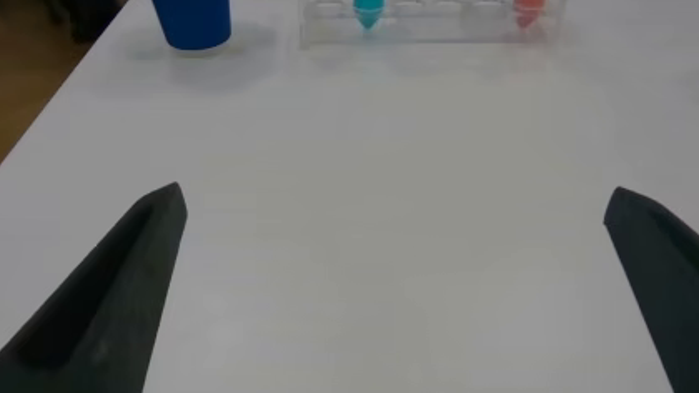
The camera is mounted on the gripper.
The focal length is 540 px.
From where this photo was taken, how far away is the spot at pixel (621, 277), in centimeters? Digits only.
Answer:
29.1
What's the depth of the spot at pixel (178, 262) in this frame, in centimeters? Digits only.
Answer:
30.3
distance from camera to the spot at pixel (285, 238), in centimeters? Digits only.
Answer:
31.6
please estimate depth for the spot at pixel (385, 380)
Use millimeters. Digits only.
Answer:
247
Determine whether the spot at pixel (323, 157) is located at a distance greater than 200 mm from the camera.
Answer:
Yes.
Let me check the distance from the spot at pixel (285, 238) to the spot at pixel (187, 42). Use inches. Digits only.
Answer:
10.1
